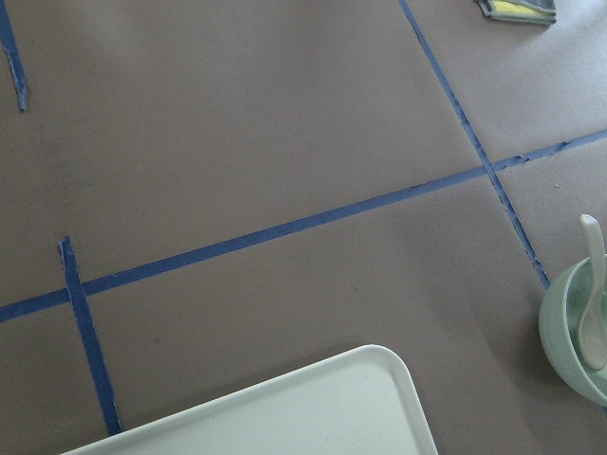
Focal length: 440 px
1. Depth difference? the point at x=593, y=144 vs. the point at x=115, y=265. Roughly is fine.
8 inches
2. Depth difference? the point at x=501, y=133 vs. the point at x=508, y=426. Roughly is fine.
4 inches
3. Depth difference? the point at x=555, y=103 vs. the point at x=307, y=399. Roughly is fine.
8 inches
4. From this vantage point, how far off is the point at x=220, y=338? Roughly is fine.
13 inches
